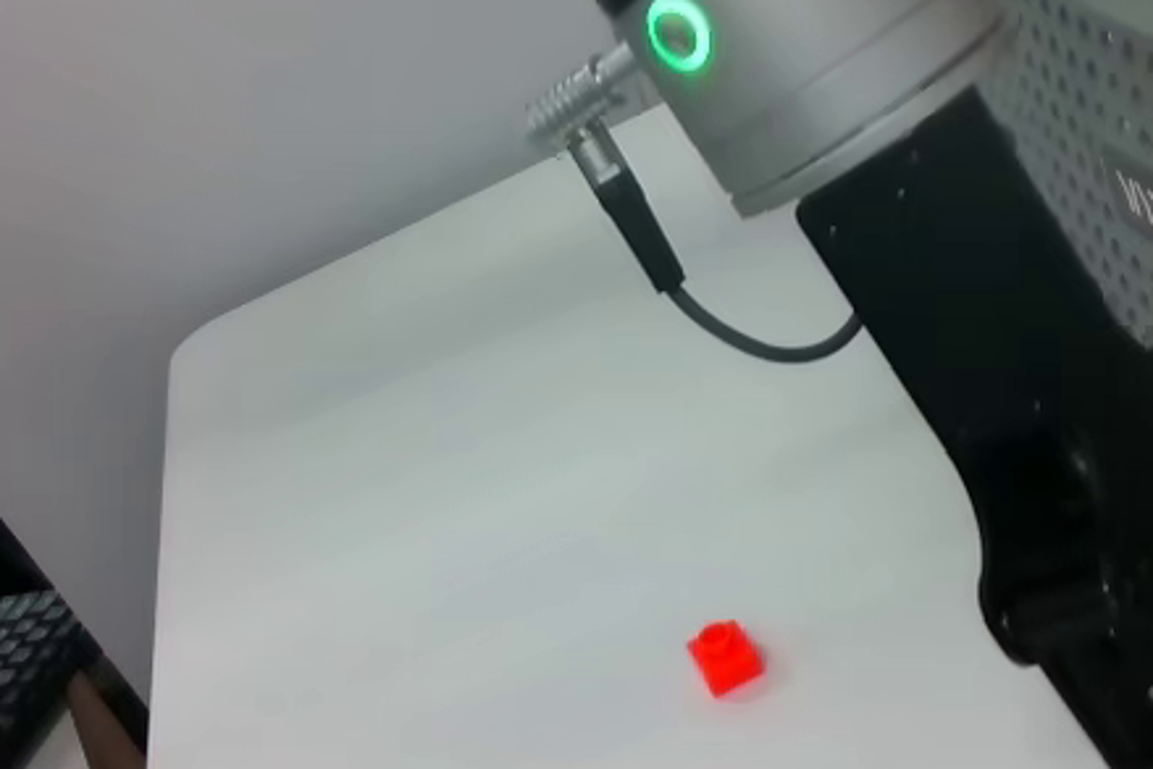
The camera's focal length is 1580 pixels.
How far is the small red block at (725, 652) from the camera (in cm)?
43.1
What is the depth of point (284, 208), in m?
0.814
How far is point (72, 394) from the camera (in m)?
0.830
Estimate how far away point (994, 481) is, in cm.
29.5
